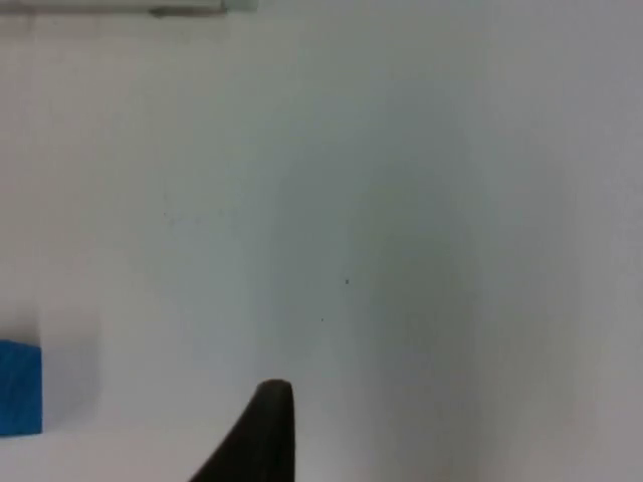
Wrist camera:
Along the camera's viewing axis, the surface at column 467, row 38 is 407 mm out.
The depth of the blue block seen at column 19, row 387 is 331 mm.
The camera is separated from the surface at column 57, row 452 by 348 mm.
The camera is separated from the surface at column 520, row 409 by 345 mm.
The distance from the camera to the surface at column 549, row 267 is 364 mm.
From where the picture was taken, the surface at column 477, row 348 is about 354 mm away.
The surface at column 260, row 343 sits 359 mm from the camera.
From the lens, the surface at column 464, row 421 is about 344 mm away.
